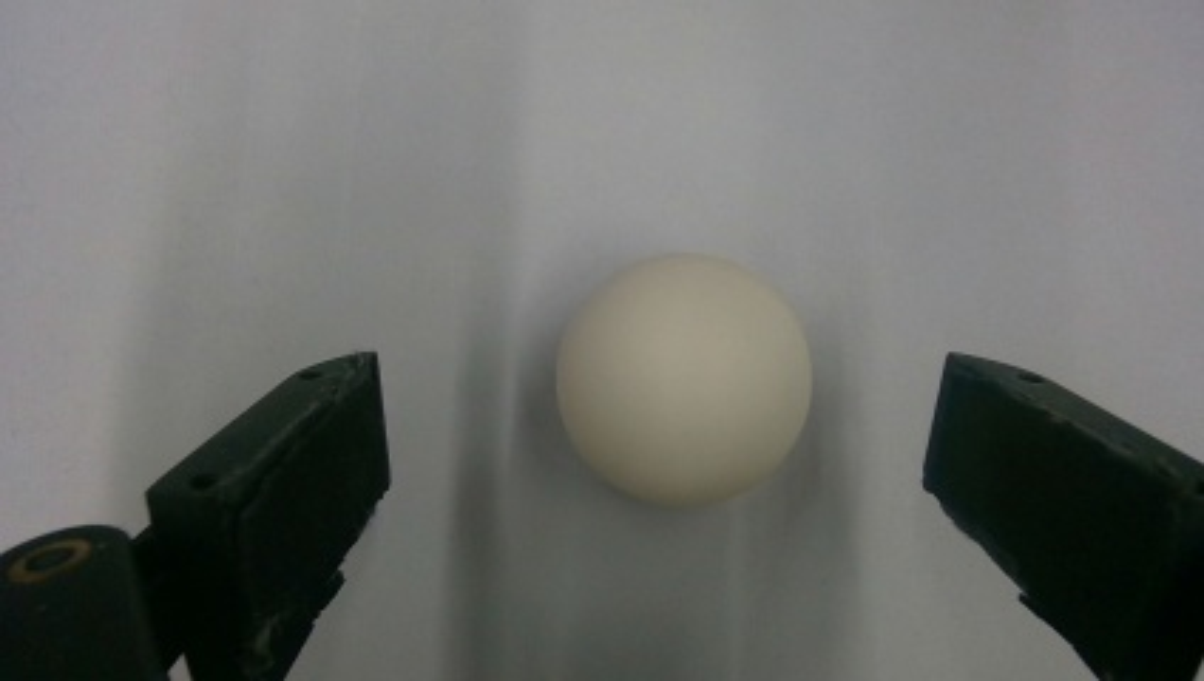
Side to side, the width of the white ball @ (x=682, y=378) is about 3.9 cm.
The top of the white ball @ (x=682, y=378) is 4.0 cm above the table.
